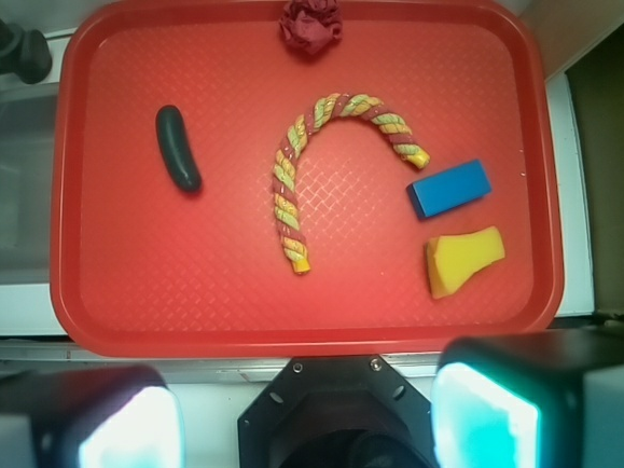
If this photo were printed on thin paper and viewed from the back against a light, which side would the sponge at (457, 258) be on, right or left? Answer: left
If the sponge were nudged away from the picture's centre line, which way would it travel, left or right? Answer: right
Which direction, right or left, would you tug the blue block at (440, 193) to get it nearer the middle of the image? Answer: left
